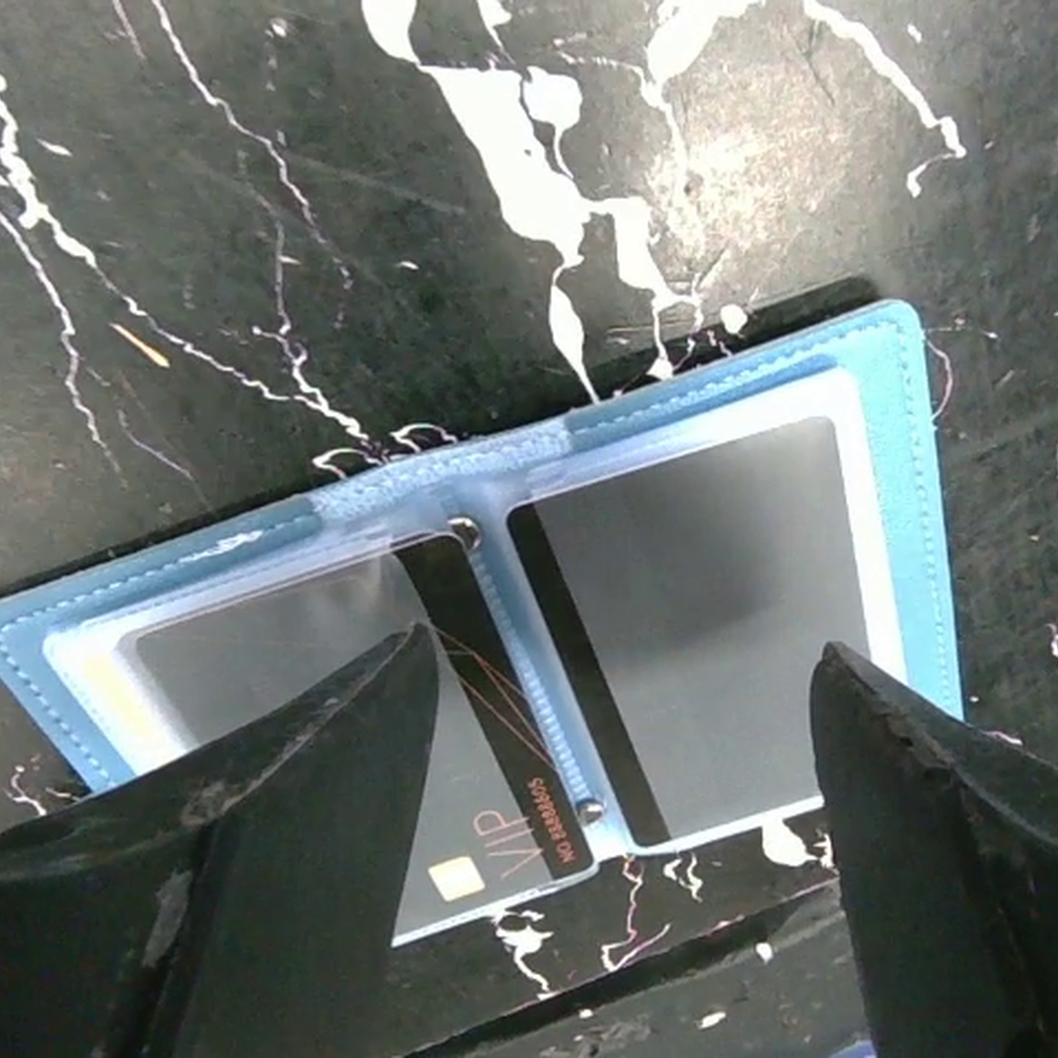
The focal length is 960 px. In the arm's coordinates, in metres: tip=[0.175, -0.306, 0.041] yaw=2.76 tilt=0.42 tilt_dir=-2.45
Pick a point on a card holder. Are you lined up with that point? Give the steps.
Card holder: at (638, 549)
Where the gripper would land: (596, 592)
Gap right in the image ≈ 0.008 m
Gap up in the image ≈ 0.007 m
Image right, in the arm's axes = (cos(yaw), sin(yaw)) = (cos(2.76), sin(2.76)) = (-0.928, 0.372)
Image up, in the arm's axes = (-sin(yaw), cos(yaw)) = (-0.372, -0.928)
Move = gap right × image right + gap up × image up = 0.008 × (-0.928, 0.372) + 0.007 × (-0.372, -0.928) = (-0.010, -0.004) m
Target = tip + move = (0.175, -0.306) + (-0.010, -0.004) = (0.165, -0.310) m
Length of the move = √((-0.010)² + (-0.004)²) = 0.011 m
Lined up (within 0.02 m)? 0.011 < 0.02, so yes
